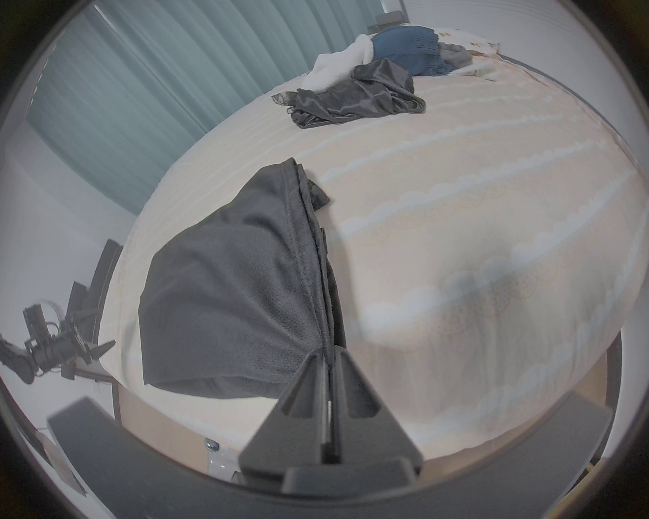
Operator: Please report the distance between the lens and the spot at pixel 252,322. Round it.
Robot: About 12cm.
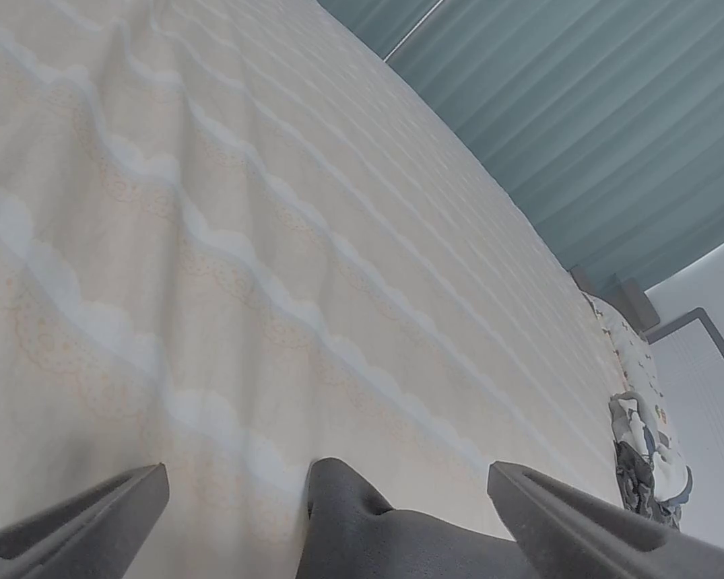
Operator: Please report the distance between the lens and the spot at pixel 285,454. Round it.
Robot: About 13cm.
